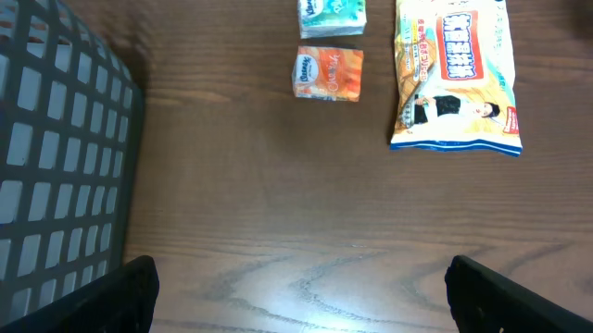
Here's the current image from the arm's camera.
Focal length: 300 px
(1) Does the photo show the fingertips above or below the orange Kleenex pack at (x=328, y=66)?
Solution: Below
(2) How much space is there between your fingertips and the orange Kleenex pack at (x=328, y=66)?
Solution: About 0.273 m
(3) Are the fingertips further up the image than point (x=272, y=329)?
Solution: Yes
